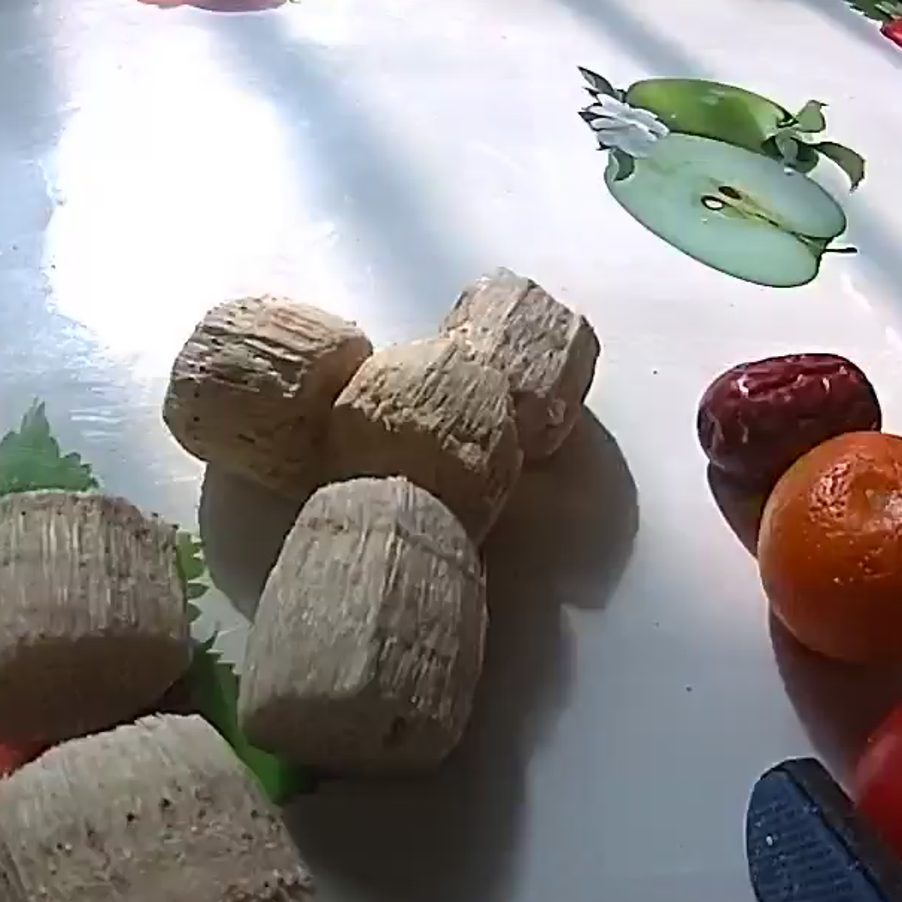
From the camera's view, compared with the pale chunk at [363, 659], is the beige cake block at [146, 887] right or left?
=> left
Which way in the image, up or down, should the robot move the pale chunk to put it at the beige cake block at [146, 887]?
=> down
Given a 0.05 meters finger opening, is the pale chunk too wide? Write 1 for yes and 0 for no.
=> 0
